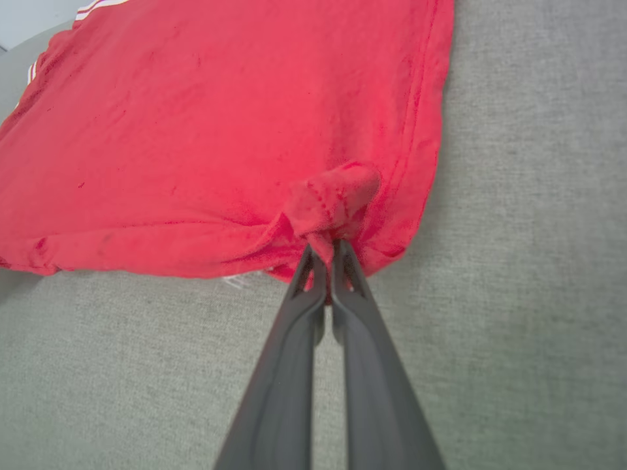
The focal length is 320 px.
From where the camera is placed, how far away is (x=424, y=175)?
5.49 inches

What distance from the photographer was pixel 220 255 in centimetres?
16.0

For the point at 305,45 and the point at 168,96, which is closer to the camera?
the point at 305,45

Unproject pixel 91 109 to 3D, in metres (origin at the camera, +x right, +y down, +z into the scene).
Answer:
(-0.184, -0.104, 0.264)

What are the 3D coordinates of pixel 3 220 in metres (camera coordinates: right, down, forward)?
(-0.252, -0.012, 0.258)

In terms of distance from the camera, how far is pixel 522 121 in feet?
0.46

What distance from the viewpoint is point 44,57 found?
328 millimetres

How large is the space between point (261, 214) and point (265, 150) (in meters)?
0.04

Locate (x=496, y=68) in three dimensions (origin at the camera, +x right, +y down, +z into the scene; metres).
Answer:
(0.091, -0.082, 0.152)

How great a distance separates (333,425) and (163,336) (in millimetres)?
103

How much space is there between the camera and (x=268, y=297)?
0.16 meters

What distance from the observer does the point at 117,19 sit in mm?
303

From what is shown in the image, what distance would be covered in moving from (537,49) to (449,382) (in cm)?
16.1

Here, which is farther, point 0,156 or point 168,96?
point 0,156

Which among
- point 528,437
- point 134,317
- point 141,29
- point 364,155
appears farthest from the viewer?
point 141,29

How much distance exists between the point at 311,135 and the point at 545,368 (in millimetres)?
147

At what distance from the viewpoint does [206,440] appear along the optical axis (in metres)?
0.15

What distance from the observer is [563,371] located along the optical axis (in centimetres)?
11.0

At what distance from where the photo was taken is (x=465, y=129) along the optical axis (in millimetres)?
147

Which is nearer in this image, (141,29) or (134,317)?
(134,317)

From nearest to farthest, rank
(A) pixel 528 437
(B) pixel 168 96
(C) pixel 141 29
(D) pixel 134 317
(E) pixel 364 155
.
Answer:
1. (A) pixel 528 437
2. (E) pixel 364 155
3. (D) pixel 134 317
4. (B) pixel 168 96
5. (C) pixel 141 29

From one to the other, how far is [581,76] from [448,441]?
6.60 inches

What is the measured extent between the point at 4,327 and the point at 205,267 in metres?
0.20
